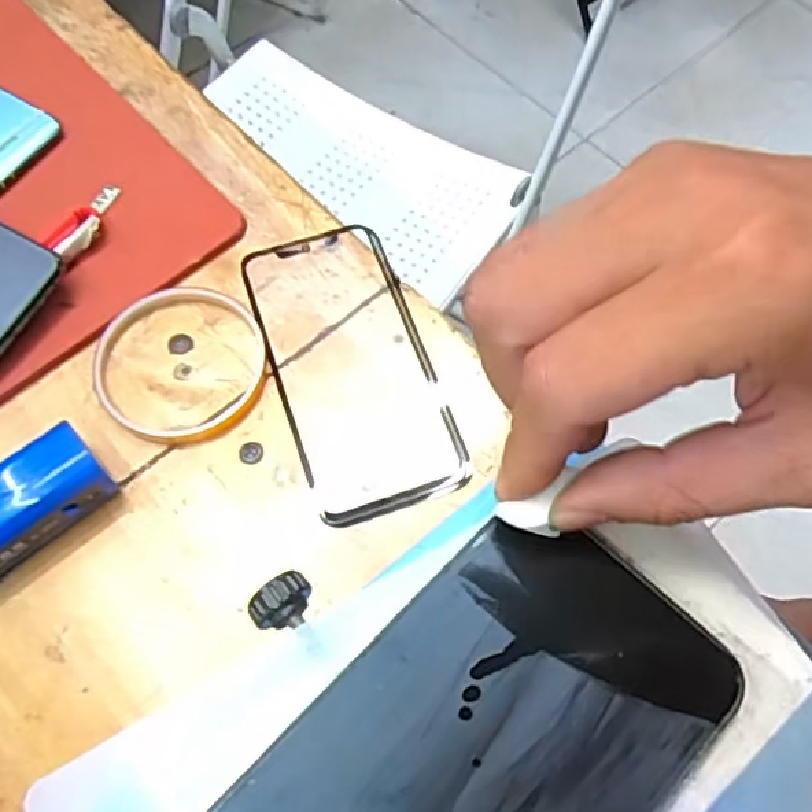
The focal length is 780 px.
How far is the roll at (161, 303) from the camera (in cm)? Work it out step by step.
Edge pixels: (91, 365), (267, 365)
Actual size ≈ 8.6 cm
Size in pixels = 267 − 91 = 176 px
Distance = focal length × actual size / size in pixels = 780 × 8.6 / 176 = 38.1 cm
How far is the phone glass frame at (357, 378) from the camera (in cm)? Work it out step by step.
Edge pixels: (311, 235), (401, 509)
Actual size ≈ 14.4 cm
Size in pixels = √((401 − 311)² + (509 − 235)²) = 288 px
Distance = focal length × actual size / size in pixels = 780 × 14.4 / 288 = 39.0 cm
